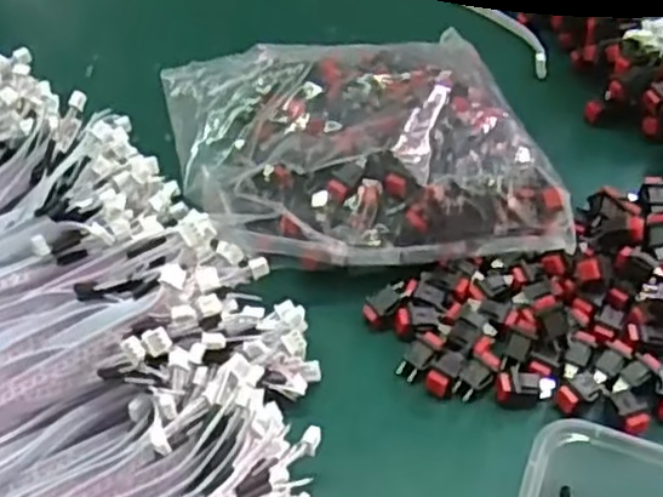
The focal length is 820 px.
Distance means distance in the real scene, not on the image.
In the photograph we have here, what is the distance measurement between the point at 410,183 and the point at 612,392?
13.7 centimetres

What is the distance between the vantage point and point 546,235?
1.365 ft

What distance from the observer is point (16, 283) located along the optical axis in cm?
38.7

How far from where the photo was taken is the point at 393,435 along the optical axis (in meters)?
0.366

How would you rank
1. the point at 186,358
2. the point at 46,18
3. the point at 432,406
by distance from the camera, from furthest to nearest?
the point at 46,18
the point at 432,406
the point at 186,358

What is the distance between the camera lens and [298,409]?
14.50 inches

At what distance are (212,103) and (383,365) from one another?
0.609 feet

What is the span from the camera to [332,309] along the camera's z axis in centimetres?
40.9

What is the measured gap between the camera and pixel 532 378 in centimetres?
37.2

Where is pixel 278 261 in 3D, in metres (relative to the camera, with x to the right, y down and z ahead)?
(-0.026, 0.006, 0.407)

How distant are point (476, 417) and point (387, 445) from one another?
44mm

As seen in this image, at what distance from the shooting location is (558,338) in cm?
38.1

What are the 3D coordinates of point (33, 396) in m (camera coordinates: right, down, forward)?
(-0.124, 0.062, 0.345)

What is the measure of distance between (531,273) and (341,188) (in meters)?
0.106

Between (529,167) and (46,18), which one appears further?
(46,18)

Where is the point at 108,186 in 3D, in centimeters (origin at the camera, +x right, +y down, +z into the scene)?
(-11.2, -3.1, 41.4)

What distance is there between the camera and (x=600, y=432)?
32.4 centimetres

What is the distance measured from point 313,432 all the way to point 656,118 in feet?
0.976

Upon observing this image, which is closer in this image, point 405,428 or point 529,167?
point 405,428

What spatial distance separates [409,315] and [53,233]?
0.562ft

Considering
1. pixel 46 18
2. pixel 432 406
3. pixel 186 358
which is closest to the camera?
pixel 186 358

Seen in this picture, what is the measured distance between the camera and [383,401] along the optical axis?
378 millimetres

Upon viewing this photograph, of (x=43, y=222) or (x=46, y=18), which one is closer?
(x=43, y=222)
